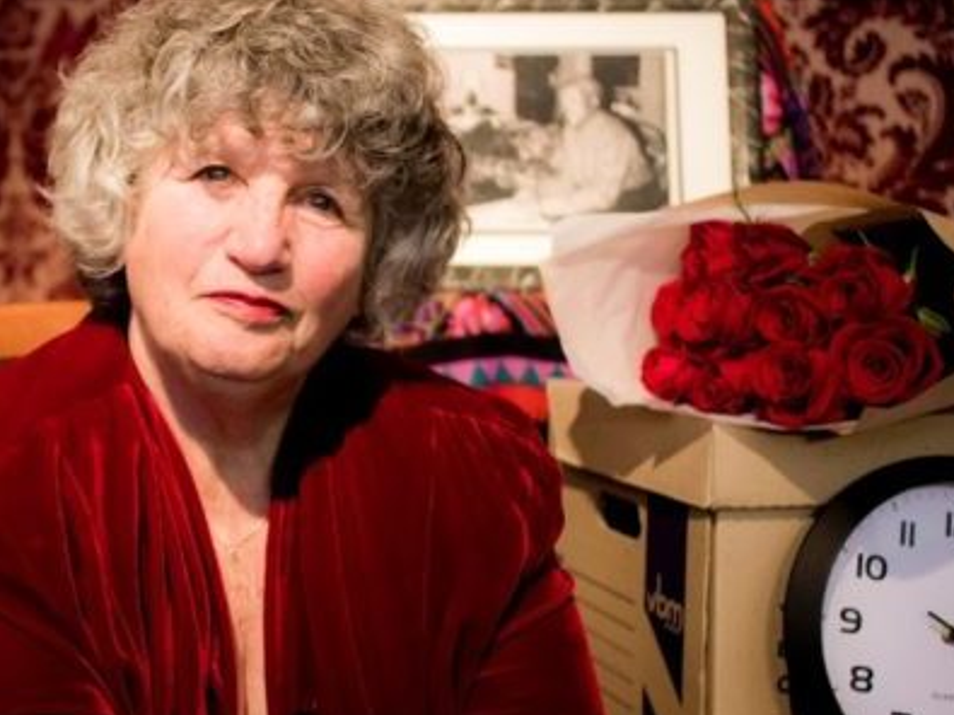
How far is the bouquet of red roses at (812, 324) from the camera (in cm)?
160.4
